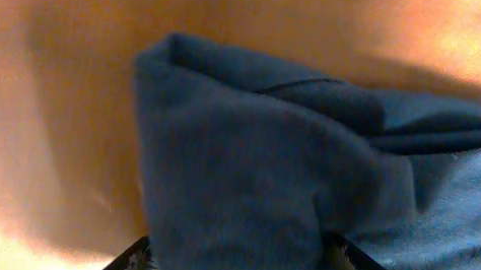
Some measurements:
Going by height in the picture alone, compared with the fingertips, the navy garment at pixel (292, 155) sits higher.
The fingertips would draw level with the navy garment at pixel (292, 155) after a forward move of 0.007 metres.
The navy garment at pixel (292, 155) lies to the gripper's right.
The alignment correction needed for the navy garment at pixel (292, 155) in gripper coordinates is 0.015 metres to the right and 0.028 metres up.
